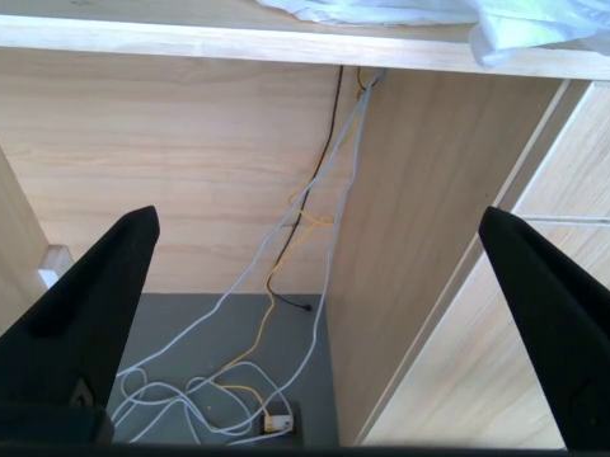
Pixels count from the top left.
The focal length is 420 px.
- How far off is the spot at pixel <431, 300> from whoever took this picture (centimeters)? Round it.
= 53
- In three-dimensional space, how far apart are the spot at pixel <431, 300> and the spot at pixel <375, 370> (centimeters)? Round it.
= 27
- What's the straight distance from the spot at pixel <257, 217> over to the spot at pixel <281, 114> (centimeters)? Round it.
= 28
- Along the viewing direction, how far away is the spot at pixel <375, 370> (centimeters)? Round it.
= 74
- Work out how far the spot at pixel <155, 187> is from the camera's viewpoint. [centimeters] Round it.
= 94
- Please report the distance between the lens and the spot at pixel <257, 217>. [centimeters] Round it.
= 103
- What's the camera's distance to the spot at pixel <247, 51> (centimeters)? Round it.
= 26
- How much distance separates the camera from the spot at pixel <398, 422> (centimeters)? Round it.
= 74
